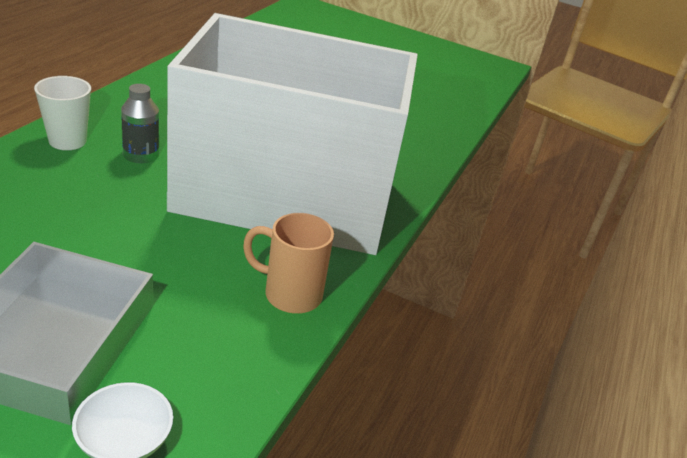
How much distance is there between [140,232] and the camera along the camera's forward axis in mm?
958

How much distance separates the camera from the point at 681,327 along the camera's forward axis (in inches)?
27.40

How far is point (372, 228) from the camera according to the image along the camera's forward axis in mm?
971

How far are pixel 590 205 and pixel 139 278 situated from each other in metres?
2.29

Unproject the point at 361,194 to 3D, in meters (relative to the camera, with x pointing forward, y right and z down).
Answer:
(0.942, 0.024, -0.046)

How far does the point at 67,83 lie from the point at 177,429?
0.62 meters

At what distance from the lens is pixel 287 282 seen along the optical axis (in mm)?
851

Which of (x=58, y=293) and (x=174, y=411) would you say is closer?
(x=174, y=411)

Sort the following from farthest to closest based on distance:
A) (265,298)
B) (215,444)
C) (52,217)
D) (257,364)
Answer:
(52,217) → (265,298) → (257,364) → (215,444)

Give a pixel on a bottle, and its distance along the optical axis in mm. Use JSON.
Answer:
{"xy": [140, 126], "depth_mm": 1055}

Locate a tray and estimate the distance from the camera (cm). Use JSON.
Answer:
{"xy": [64, 327], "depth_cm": 80.0}

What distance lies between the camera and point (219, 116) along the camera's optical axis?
90.6cm

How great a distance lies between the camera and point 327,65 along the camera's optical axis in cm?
104.9

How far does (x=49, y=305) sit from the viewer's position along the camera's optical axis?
824 millimetres

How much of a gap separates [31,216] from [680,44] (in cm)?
218.8

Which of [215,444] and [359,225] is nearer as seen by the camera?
[215,444]

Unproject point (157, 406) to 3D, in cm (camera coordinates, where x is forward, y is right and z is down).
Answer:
(71.7, -18.7, 17.8)

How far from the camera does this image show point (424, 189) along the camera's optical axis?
1153mm

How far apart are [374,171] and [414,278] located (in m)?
1.23
